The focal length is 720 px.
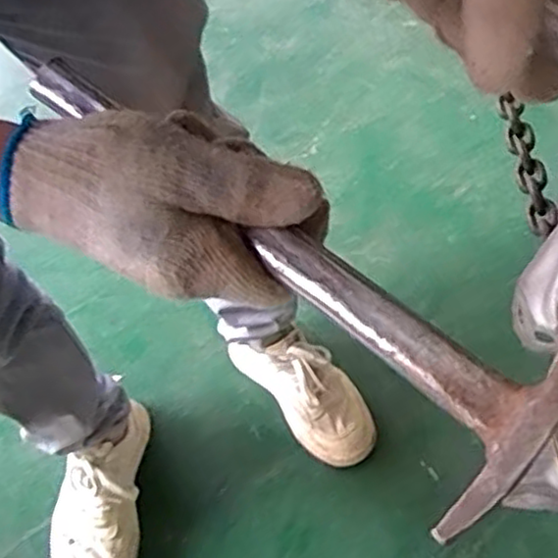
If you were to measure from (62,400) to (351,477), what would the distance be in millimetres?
385

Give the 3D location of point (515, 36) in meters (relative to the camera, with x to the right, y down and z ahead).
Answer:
(0.089, -0.091, 0.264)

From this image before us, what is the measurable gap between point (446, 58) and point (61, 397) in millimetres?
1132

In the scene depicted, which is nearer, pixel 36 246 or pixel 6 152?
pixel 6 152

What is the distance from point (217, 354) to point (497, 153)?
677mm

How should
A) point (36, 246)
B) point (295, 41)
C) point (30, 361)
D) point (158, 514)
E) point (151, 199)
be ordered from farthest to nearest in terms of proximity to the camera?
1. point (295, 41)
2. point (36, 246)
3. point (158, 514)
4. point (30, 361)
5. point (151, 199)

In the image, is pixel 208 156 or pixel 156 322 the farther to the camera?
pixel 156 322

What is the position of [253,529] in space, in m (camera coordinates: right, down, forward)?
(-0.032, 0.321, 0.930)

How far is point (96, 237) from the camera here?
0.304 m

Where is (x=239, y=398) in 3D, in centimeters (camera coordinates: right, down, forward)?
(-5.6, 17.2, 103.5)

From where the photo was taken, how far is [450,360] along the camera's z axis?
0.882ft

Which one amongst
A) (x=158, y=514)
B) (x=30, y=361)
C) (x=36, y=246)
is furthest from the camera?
(x=36, y=246)

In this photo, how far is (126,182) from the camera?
29.0 cm

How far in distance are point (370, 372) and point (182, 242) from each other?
794 mm

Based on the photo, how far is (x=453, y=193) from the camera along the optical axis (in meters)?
1.328

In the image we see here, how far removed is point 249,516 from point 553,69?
77.6 centimetres

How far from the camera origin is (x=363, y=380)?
104.3cm

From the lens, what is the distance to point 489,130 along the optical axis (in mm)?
1384

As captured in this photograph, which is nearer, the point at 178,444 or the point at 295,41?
the point at 178,444

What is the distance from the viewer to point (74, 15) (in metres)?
0.586

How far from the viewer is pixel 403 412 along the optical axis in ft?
3.299

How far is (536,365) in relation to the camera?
3.518 feet

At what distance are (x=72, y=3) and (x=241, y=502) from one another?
0.653 meters
